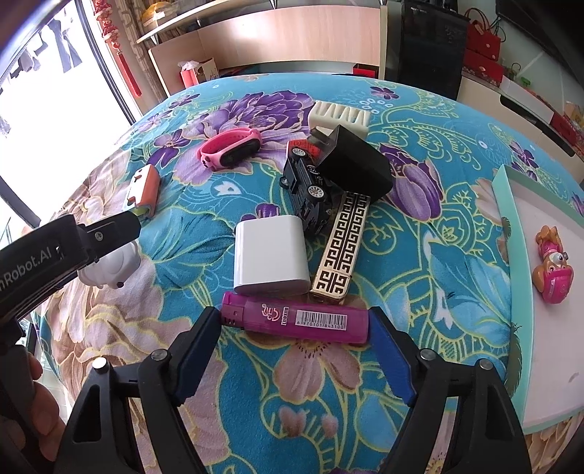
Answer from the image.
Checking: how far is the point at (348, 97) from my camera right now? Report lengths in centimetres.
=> 24.6 centimetres
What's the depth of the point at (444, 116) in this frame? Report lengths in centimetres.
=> 21.3 centimetres
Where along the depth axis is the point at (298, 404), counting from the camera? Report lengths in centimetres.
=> 10.1 centimetres
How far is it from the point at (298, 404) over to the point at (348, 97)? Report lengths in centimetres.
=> 33.5 centimetres
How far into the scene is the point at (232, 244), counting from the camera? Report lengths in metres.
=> 0.156 metres
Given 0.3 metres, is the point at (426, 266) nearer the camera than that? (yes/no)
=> Yes
